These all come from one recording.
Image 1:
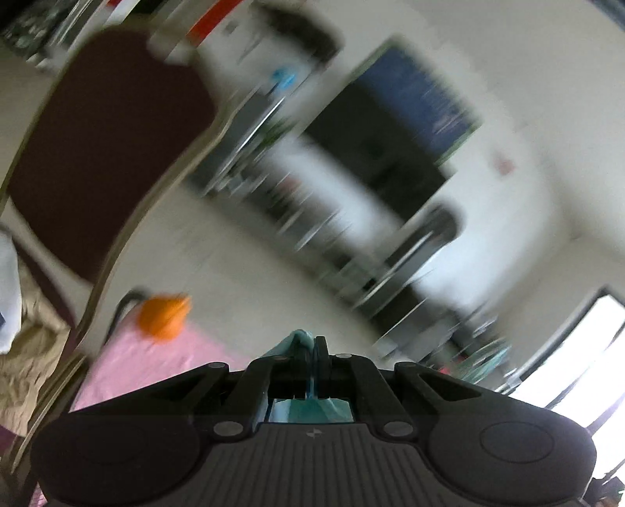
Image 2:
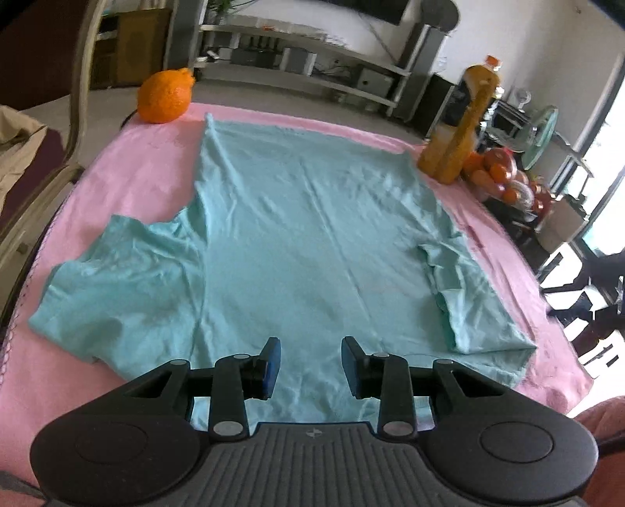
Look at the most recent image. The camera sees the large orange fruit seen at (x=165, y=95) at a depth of 0.34 metres.
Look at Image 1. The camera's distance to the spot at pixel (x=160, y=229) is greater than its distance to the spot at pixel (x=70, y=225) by 1.10 metres.
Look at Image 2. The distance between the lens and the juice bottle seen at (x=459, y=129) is 0.44 metres.
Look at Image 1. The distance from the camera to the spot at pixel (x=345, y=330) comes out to 2.22 metres.
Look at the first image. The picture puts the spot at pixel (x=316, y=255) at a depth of 2.43 metres.
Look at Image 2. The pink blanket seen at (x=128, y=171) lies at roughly 0.29 metres from the camera.
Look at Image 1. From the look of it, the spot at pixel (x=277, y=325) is 1.63 metres from the camera.
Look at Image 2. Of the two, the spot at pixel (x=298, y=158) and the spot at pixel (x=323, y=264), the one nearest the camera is the spot at pixel (x=323, y=264).
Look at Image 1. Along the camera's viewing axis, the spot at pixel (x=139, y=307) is 0.50 metres out.
